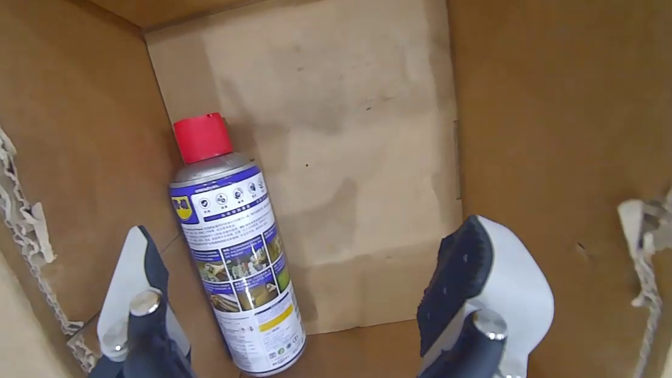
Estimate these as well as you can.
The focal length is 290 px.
Width of the red-capped spray can please. Use m.
0.062
I'm curious how long the red-capped spray can is. Use m.
0.193
Checking: how far is the red-capped spray can from my camera right now? Use m.
0.191
I need the actual distance from the red-capped spray can seen at x=238, y=256 to the open cardboard box seen at x=561, y=85, not the on-screen one. Use m.
0.195
